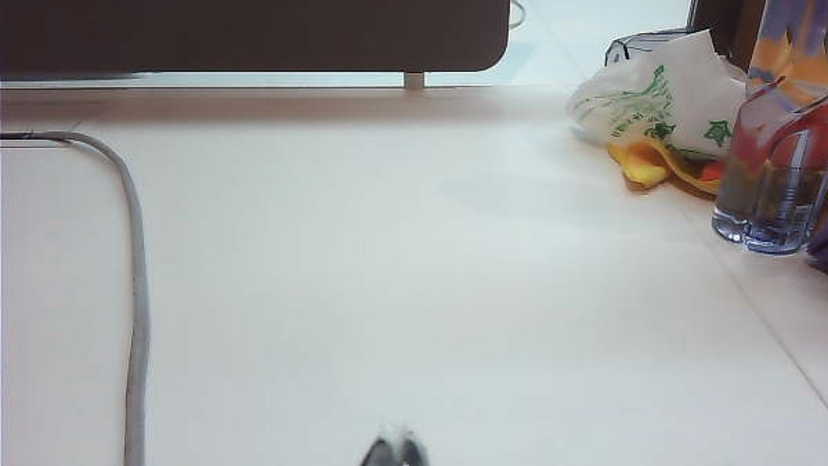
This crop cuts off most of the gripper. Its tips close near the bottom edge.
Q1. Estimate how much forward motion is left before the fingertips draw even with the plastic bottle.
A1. That'd be 26.9cm.

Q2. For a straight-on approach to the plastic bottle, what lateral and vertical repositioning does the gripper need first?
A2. Approximately 21.1cm right and 3.6cm up.

